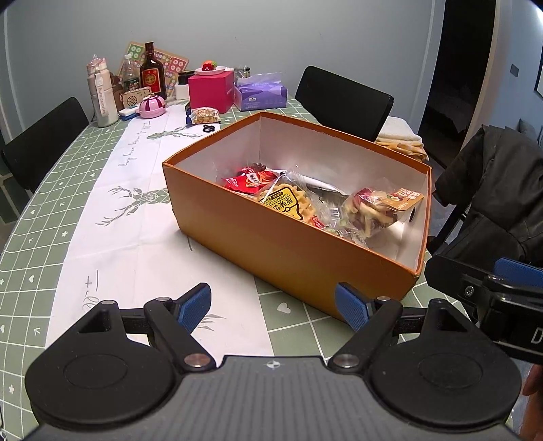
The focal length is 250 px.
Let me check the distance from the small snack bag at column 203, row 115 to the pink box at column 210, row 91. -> 10.0 centimetres
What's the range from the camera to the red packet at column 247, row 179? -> 39.2 centimetres
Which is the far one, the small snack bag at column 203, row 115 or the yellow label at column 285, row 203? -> The small snack bag
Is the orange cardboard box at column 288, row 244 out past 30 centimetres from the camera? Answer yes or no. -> No
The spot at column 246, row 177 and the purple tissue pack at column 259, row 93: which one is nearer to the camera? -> The spot at column 246, row 177
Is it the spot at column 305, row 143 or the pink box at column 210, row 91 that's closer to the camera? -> The spot at column 305, row 143
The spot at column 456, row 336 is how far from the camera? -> 5.8 centimetres
